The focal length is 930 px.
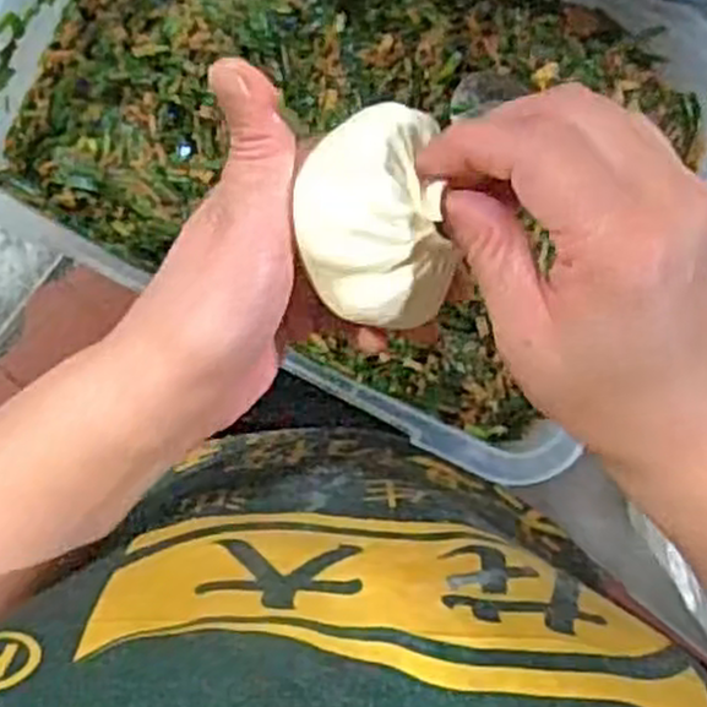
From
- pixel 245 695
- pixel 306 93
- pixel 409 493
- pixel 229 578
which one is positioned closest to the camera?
pixel 245 695

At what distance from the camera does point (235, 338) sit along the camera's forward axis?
0.971 ft

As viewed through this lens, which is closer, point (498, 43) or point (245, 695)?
point (245, 695)

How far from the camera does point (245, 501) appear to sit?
343 mm

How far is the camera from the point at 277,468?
385mm

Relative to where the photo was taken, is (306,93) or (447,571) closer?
(447,571)

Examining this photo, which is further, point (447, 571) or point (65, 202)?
point (65, 202)

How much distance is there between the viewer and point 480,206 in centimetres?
29.4

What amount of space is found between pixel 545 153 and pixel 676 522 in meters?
0.127

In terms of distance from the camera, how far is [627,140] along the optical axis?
10.92 inches

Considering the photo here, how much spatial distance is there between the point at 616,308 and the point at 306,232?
0.330 feet

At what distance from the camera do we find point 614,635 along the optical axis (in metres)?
0.271

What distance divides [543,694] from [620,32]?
357 millimetres

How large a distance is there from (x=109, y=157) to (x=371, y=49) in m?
0.155

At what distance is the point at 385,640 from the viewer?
254 mm

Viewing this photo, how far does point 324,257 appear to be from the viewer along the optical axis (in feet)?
0.997

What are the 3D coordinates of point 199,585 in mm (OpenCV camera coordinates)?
(-45, 68, 267)

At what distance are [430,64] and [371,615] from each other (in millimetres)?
339

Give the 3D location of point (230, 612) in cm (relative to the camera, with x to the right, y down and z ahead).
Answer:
(-3.4, 7.2, 25.4)

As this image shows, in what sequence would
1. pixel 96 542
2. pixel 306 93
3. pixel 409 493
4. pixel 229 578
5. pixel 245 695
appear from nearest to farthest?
pixel 245 695
pixel 229 578
pixel 96 542
pixel 409 493
pixel 306 93

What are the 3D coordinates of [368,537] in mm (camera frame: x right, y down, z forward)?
(5, 63, 314)

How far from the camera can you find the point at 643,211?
0.262m

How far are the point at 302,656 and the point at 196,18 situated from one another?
37.6 centimetres
